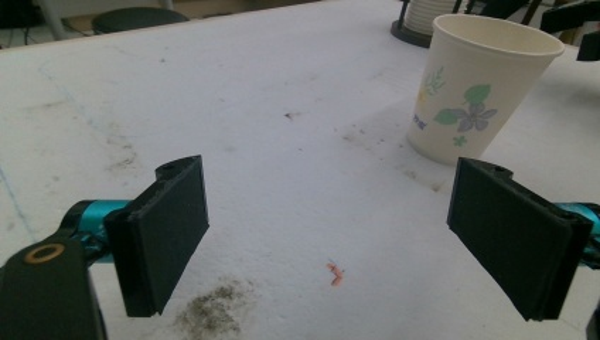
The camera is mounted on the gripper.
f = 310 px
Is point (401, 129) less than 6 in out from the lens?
No.
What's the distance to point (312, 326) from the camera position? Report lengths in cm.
Approximately 12.2 cm.
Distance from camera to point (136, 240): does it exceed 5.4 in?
No.
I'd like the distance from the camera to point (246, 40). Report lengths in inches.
Approximately 14.4 in.
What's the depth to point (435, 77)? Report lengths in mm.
Approximately 187 mm.
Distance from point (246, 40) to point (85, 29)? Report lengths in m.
Approximately 1.740 m.
